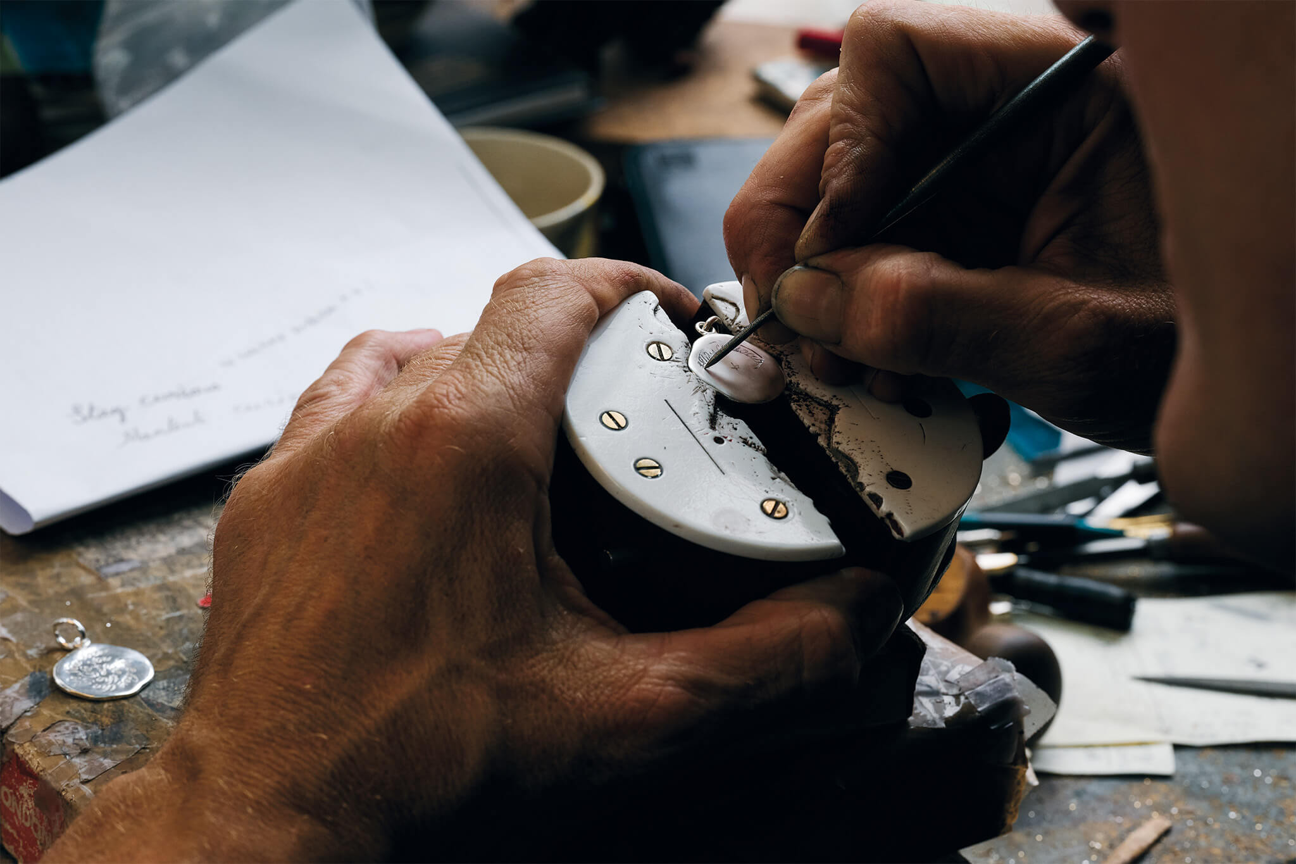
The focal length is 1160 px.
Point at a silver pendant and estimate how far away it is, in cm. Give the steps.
Position in the image: (99, 667)
Opposite edges: (55, 637), (147, 683)
Size in pixels = √((147 − 55)² + (683 − 637)²) = 103 px
Real size ≈ 2.4 cm
Distance from the camera = focal length × real size ÷ size in pixels = 1160 × 2.4 ÷ 103 = 27.0 cm
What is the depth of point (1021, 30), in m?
0.266
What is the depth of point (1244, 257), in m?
0.158
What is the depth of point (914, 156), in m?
0.273
